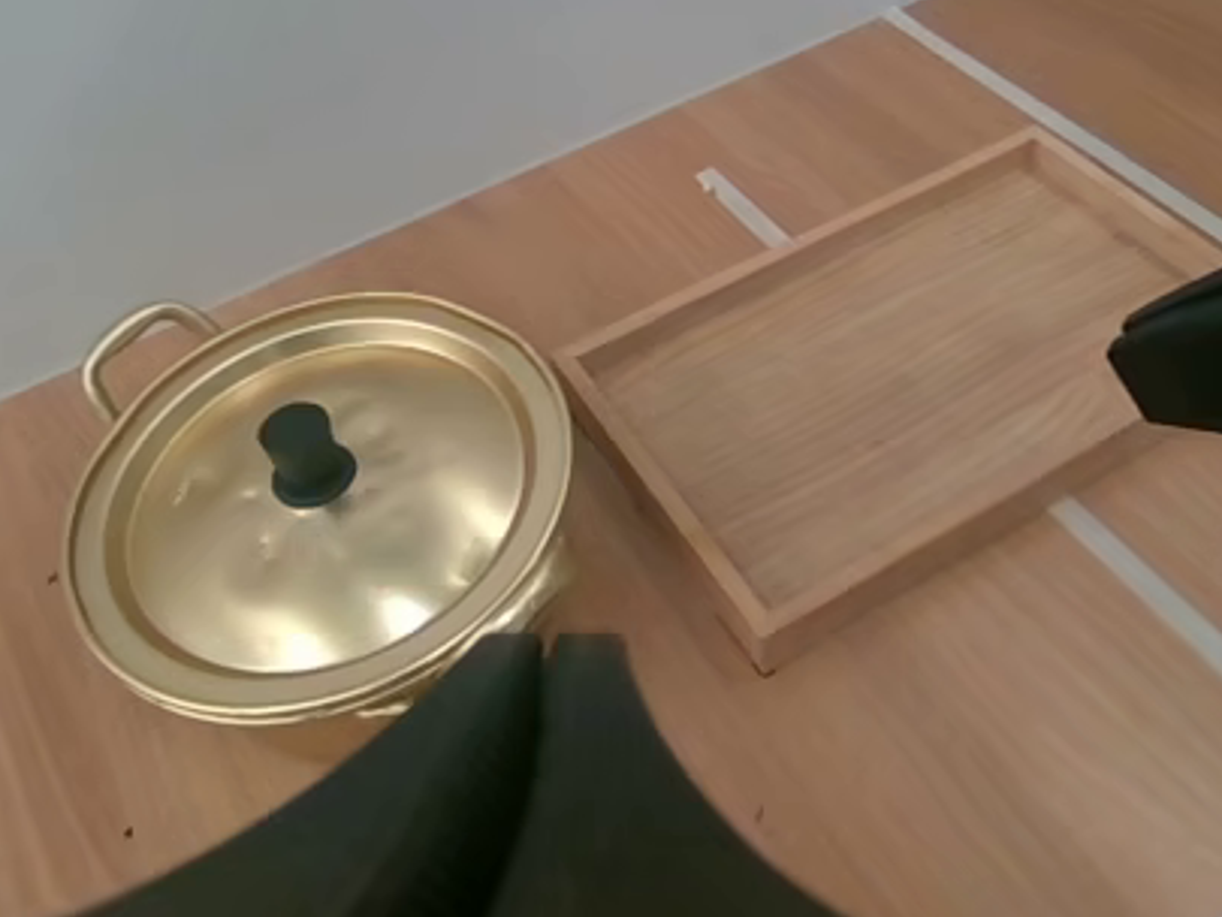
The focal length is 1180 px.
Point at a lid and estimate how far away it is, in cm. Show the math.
Location: (324, 505)
Edges: (71, 524), (564, 490)
Span in the image = √((564 - 71)² + (524 - 490)²) = 494 px
Actual span ≈ 16.5 cm
Distance = focal length · actual span / span in the image = 1180 · 16.5 / 494 = 39.4 cm
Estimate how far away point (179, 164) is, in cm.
50.7
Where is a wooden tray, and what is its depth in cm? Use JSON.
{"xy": [846, 408], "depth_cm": 47.2}
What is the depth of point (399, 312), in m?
0.436
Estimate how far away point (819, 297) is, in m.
0.514
